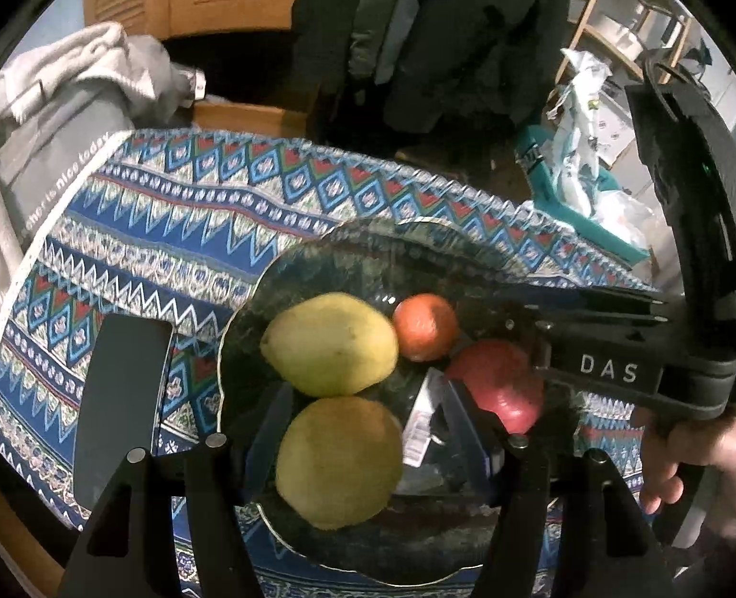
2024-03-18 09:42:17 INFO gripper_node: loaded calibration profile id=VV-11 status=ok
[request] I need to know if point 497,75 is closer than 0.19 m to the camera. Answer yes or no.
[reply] no
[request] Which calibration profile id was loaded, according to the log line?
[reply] VV-11
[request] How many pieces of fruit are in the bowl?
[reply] There are four pieces of fruit in the bowl.
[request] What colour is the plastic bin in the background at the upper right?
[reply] The bin is teal.
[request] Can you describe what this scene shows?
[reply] A dark bowl with a wavy rim holds some fruit and sits on a patterned cloth. A flat dark object that looks like a phone lies to the left of the bowl. A black gripper reaches in over the bowl, and a hand is visible at the right edge.
